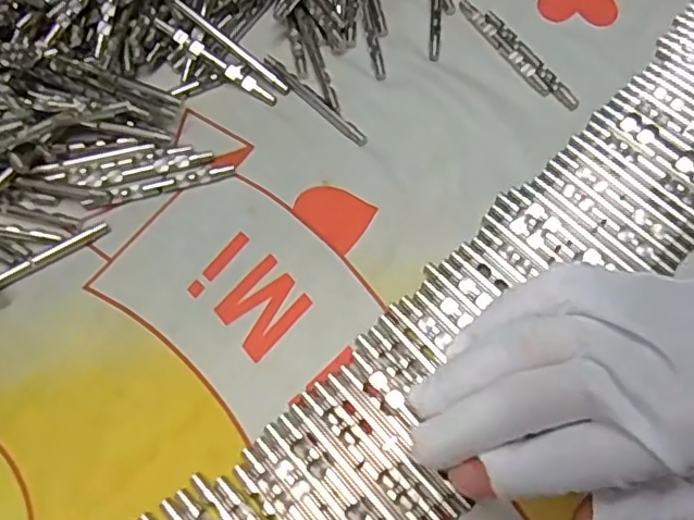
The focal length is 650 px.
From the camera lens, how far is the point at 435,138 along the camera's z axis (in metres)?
0.30

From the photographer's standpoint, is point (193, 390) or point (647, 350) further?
point (193, 390)

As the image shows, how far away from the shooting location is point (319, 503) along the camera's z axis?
23.0 centimetres

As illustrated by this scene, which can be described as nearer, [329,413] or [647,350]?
[647,350]

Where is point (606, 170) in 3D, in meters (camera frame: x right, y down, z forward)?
(0.115, -0.040, 0.286)

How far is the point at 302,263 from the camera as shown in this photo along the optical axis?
274 mm

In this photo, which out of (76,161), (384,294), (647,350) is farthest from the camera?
(76,161)

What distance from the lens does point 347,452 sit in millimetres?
238

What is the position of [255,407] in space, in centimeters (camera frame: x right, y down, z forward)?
(-3.5, 5.6, 24.8)

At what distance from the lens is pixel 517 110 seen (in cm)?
30.5

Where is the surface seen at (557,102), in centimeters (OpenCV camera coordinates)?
(10.0, -7.4, 30.6)

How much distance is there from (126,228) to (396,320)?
124mm

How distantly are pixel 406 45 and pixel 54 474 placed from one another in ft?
0.80

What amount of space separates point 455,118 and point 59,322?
0.20 metres

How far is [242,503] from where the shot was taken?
231 mm

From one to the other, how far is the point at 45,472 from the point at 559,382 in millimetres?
185

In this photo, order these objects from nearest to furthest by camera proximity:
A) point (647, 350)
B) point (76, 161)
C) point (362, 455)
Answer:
1. point (647, 350)
2. point (362, 455)
3. point (76, 161)

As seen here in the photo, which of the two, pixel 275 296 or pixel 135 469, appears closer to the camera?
pixel 135 469

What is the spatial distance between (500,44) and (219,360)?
204mm

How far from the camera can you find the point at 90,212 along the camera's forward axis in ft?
0.93

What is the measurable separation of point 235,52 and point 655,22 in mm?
209

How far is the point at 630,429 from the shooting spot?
0.19m

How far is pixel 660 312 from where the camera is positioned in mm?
210
